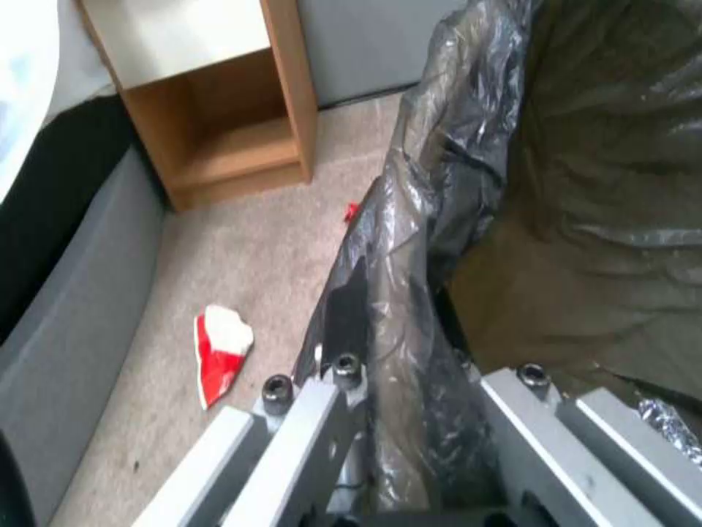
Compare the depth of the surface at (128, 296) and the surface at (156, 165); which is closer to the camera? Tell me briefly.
It looks like the surface at (128, 296) is nearer.
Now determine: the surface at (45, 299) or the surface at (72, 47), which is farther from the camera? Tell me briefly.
The surface at (72, 47) is the farther one.
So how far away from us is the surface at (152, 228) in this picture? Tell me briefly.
About 824 mm from the camera.
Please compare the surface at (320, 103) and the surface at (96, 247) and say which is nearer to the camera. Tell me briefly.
Should be the surface at (96, 247).
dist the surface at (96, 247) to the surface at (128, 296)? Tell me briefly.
It's about 95 mm.
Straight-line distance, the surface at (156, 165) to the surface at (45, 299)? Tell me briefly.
Around 435 mm.
